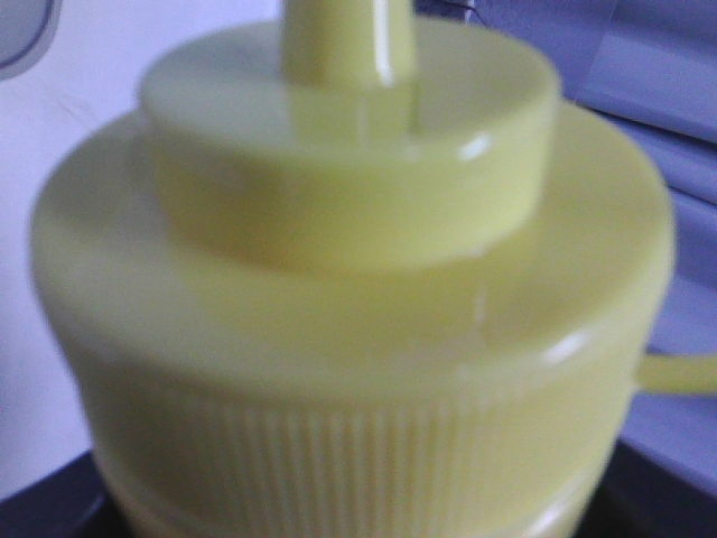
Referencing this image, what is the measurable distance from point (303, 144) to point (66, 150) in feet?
0.558

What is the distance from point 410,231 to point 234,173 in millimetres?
23

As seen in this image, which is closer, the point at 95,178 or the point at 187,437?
the point at 187,437

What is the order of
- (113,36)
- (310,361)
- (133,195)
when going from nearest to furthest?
(310,361)
(133,195)
(113,36)

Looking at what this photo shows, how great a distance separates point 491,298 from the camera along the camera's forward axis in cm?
6.6

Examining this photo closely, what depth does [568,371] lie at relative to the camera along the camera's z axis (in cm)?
6.1

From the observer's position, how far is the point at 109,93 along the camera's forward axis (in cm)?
22.0

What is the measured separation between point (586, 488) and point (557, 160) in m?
0.064

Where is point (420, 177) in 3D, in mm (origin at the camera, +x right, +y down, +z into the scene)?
(8, -10, 70)

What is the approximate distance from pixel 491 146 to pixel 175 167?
0.043m

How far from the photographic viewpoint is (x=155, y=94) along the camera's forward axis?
7.6cm

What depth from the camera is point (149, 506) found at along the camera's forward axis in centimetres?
6.5

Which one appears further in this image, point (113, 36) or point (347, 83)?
point (113, 36)

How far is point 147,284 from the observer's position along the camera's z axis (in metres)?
0.063

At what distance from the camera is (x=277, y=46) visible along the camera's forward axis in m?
0.084

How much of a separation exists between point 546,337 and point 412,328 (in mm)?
15

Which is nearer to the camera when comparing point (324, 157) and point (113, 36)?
point (324, 157)

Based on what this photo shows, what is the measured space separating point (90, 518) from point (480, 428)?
4.4cm

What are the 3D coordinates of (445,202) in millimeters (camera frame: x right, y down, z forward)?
(12, -7, 72)

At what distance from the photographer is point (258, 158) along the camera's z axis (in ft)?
0.220

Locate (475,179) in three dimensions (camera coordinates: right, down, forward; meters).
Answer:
(0.016, -0.010, 0.075)

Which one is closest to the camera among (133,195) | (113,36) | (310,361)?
(310,361)

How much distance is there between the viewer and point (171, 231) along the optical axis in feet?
0.233
